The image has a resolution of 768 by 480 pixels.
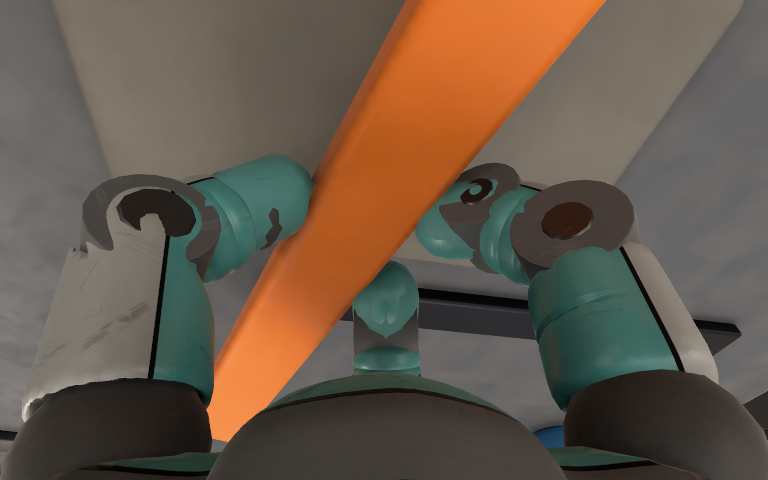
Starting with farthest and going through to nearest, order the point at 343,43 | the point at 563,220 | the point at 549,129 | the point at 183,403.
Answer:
the point at 549,129
the point at 343,43
the point at 563,220
the point at 183,403

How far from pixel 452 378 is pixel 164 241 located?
13.45 inches

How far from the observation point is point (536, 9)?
7.2 cm

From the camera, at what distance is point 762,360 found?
35.2cm

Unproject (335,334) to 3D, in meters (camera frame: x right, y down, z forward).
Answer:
(-0.039, 0.075, 0.318)

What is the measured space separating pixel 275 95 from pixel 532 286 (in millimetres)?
122

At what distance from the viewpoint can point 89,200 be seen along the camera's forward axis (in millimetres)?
70

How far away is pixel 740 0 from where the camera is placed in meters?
0.14

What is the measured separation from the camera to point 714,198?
0.741 feet

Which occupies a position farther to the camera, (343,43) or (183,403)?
(343,43)

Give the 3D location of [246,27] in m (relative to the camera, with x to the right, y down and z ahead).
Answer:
(-0.047, -0.073, 0.137)

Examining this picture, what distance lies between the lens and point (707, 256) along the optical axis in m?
0.26

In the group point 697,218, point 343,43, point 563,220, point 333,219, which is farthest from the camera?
point 697,218

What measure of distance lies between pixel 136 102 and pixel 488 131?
0.14 metres

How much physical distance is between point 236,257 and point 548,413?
435mm

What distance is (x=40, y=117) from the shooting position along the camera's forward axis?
18.9 cm

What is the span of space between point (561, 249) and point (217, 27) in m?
0.13

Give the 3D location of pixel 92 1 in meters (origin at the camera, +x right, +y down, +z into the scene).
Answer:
(-0.096, -0.078, 0.131)

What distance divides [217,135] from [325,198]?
8.9 centimetres

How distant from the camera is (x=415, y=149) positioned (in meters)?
0.09

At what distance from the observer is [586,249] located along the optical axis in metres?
0.07

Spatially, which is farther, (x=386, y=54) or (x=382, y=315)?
(x=382, y=315)

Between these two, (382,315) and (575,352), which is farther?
(382,315)
